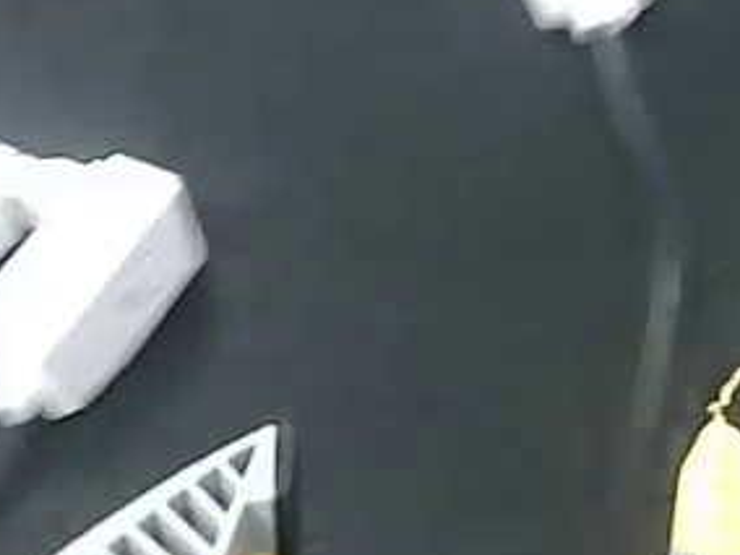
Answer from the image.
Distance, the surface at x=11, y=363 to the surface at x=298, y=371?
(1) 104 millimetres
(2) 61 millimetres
2
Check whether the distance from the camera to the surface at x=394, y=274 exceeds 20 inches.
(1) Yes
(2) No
2
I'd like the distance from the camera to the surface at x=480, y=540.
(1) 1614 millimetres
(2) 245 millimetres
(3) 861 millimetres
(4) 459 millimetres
2
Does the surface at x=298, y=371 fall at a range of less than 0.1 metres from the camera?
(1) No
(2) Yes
1
